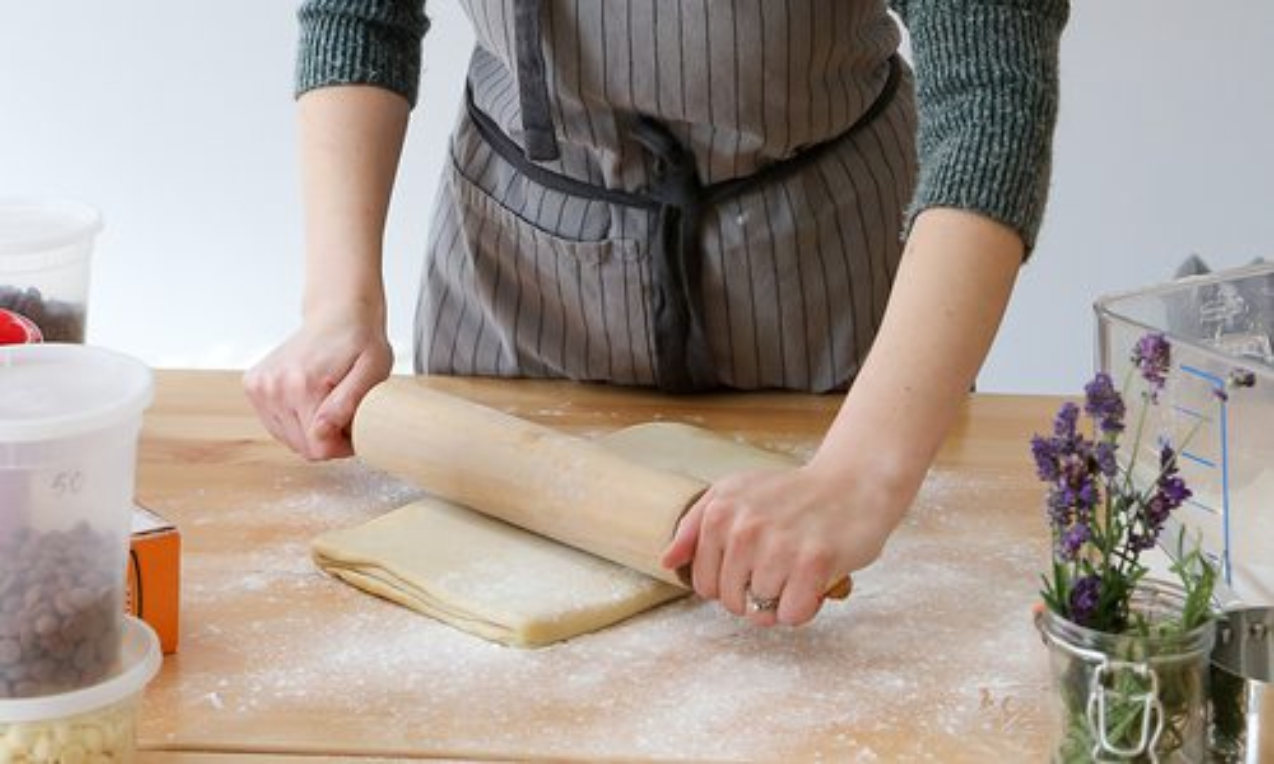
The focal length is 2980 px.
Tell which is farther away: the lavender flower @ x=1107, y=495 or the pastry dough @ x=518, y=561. The pastry dough
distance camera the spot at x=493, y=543 2.00 meters
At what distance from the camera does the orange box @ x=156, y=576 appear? 1.85 meters
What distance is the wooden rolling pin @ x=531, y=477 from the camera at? 1.99 meters
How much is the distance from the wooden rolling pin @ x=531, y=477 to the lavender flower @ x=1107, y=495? 0.46 meters
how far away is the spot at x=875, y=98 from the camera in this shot 2.42 meters
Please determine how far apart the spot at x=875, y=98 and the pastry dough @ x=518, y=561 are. 0.63 meters
